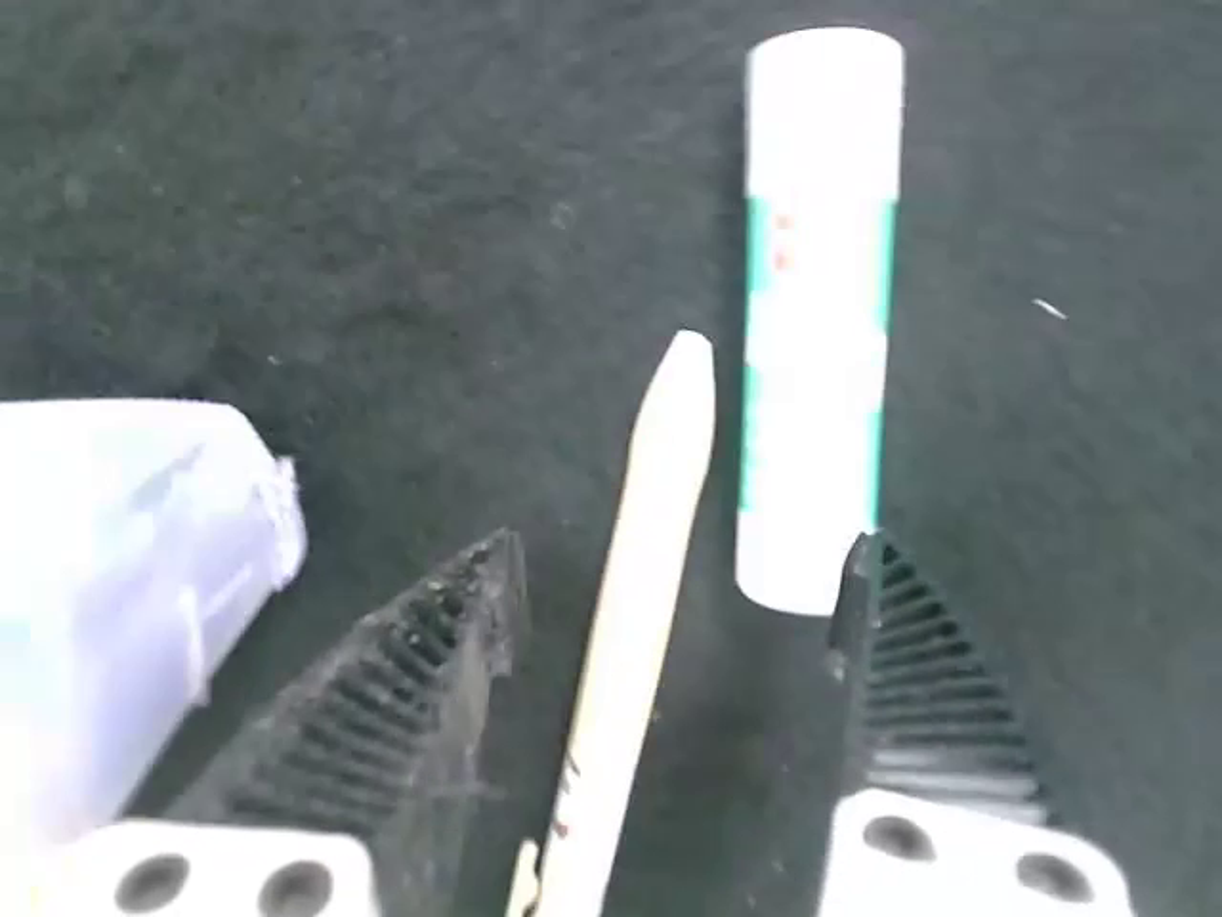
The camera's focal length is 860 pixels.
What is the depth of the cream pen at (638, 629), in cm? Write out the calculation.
True size ≈ 1.4 cm
Endpoints: (592, 618), (670, 638)
Apparent size = sqrt((670 - 592)^2 + (638 - 618)^2) = 81 px
Distance = focal length * true size / apparent size = 860 * 1.4 / 81 = 14.9 cm
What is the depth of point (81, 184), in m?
0.14
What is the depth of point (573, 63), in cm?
15.4
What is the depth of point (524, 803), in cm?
16.4
